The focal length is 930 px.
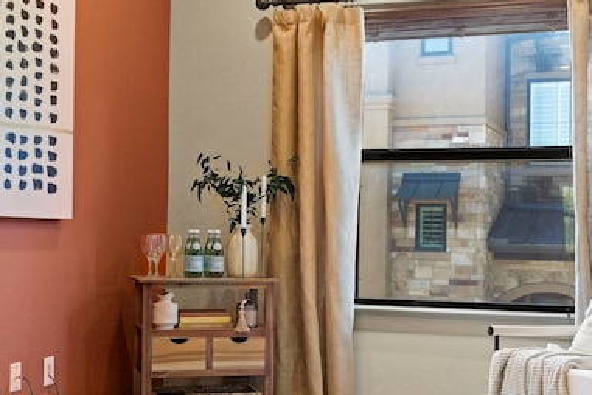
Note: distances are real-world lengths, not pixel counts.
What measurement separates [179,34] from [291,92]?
75cm

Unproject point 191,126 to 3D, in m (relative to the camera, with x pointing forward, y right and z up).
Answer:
(4.86, -0.54, 0.37)

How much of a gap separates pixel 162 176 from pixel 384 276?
1.26m

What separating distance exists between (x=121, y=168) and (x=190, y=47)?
32.2 inches

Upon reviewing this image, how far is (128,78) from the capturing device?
4528 mm

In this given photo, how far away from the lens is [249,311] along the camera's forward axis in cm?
433

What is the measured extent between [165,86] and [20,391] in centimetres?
181

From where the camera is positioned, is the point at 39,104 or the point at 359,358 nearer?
the point at 39,104

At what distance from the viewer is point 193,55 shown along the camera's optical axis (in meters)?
4.88

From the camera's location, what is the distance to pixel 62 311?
4.04 meters

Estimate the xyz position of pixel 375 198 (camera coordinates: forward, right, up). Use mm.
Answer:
(4667, 398, -4)

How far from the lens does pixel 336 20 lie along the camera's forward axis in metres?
4.53

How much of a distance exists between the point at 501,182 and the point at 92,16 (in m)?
2.06

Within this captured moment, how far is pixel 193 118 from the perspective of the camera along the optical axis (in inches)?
191

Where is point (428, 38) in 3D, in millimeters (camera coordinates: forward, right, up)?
(4554, 643, 775)

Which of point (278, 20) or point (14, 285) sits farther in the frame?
point (278, 20)

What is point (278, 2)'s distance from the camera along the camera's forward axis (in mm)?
4667

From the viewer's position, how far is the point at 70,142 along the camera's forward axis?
402cm

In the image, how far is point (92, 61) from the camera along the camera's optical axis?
4.24m

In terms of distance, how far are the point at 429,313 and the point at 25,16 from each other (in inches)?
88.0
